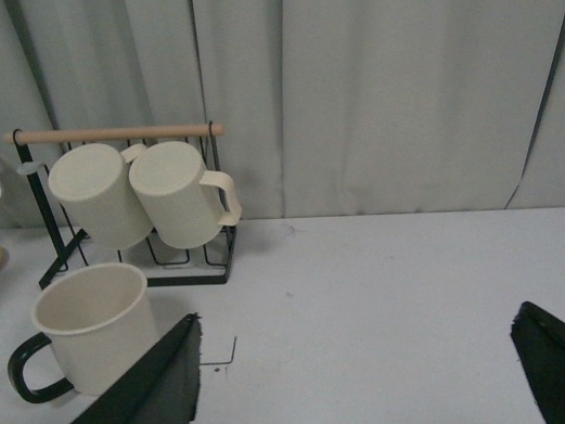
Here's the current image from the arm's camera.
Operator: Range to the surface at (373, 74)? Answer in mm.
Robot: 519 millimetres
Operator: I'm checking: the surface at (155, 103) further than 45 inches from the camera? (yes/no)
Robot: No
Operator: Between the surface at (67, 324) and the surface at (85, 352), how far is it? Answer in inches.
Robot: 2.2 inches
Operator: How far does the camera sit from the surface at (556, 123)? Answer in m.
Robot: 0.544 metres
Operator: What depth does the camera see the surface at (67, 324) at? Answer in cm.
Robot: 40.0 centimetres
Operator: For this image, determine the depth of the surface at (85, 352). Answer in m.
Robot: 0.357 metres
